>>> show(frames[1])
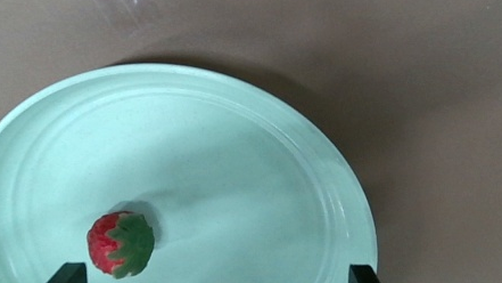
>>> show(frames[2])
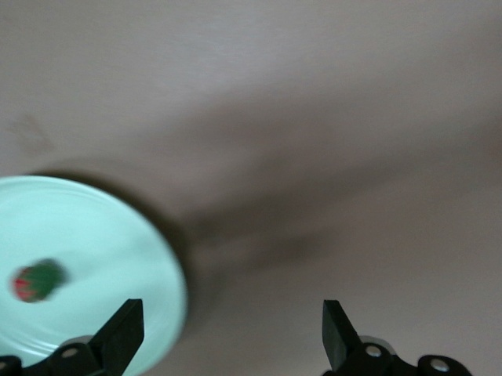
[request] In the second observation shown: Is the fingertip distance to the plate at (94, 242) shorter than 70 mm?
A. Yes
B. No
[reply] B
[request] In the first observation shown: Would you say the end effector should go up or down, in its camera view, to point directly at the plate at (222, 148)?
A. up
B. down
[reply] A
